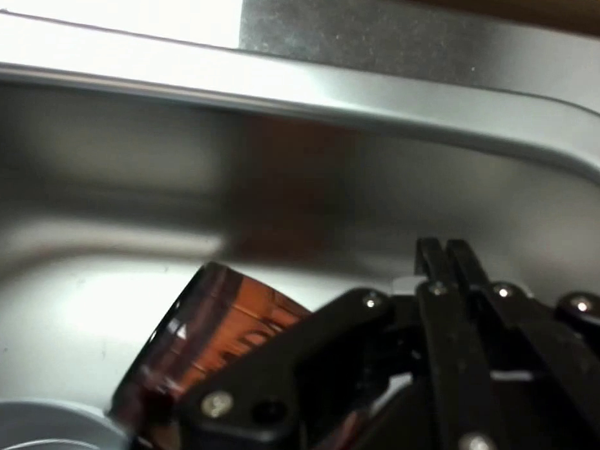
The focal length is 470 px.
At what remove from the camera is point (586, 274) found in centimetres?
24.2

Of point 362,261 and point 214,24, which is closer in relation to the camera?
point 214,24

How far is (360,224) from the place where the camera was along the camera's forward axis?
0.308 meters

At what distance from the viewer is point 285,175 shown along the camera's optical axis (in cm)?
26.4

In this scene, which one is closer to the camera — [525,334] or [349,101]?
[525,334]

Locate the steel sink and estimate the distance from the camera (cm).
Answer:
(487,185), 23.9 cm

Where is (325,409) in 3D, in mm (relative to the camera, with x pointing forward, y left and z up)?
(109, -6, -43)

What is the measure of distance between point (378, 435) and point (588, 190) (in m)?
0.187

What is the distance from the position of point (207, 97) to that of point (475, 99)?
119 mm

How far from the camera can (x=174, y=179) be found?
0.935 feet

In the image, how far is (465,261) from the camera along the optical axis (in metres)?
0.146

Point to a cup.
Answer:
(22,429)

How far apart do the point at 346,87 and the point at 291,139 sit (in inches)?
1.43

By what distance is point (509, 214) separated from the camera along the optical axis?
25.9 centimetres

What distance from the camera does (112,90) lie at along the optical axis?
0.203m

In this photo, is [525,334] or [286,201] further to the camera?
[286,201]

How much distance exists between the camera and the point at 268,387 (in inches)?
3.60

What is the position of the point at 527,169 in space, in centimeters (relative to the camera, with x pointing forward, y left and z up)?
(21.7, -10.9, 2.7)

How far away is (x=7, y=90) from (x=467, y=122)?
197mm
